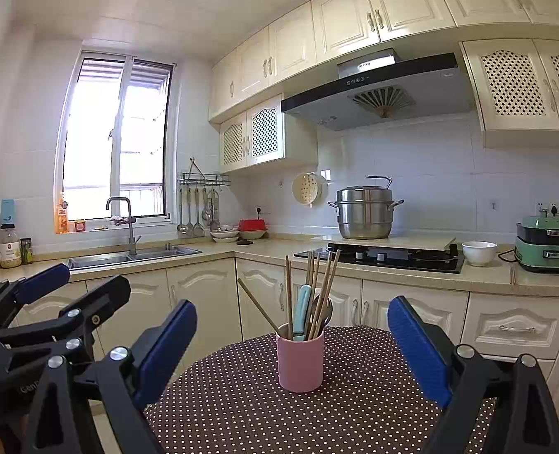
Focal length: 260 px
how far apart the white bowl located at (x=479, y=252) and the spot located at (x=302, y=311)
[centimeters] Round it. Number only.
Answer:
74
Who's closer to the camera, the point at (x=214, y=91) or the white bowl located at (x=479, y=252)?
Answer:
white bowl located at (x=479, y=252)
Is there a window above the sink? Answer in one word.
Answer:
Yes
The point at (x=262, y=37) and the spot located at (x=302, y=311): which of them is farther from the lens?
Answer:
point at (x=262, y=37)
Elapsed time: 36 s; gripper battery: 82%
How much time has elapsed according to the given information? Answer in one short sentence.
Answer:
The elapsed time is 36 s.
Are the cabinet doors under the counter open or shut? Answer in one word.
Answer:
Shut
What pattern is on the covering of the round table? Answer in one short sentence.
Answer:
It has small white dots on a dark brown background.
